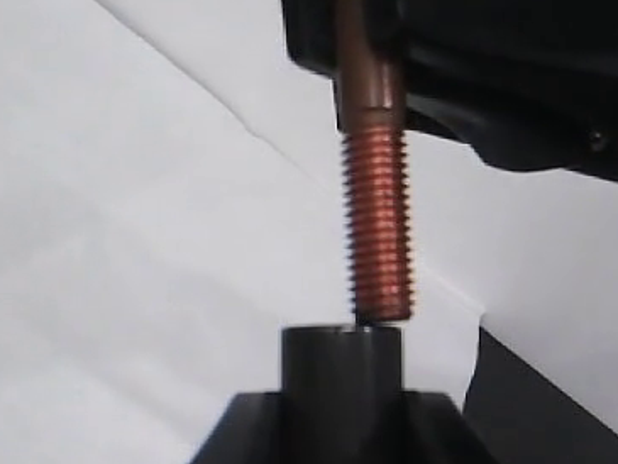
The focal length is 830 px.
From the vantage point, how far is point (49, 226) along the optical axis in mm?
509

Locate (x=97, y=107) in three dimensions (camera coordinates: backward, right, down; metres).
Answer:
(-0.638, -0.160, -0.094)

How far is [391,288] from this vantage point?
0.115 meters

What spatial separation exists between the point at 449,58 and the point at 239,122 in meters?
0.632

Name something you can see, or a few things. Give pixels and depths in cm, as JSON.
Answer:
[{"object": "bolt", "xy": [375, 198], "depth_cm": 11.7}, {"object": "sleeve", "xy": [341, 444], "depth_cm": 10.6}]

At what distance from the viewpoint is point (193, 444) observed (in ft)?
1.464

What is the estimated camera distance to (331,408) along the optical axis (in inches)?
4.23

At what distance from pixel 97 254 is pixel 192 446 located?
13.8 cm

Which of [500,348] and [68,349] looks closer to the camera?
[68,349]

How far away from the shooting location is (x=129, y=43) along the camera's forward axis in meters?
0.745

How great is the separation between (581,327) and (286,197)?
0.263 m

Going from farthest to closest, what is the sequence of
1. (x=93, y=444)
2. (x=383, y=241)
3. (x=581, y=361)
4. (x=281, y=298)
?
(x=581, y=361), (x=281, y=298), (x=93, y=444), (x=383, y=241)

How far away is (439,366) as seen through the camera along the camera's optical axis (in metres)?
0.630

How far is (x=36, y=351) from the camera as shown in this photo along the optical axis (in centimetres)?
43.3

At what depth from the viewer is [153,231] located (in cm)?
56.3

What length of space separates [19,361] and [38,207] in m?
0.124

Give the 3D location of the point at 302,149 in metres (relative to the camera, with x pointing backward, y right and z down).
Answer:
(-0.740, -0.006, -0.073)

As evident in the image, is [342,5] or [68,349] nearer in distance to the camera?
[342,5]
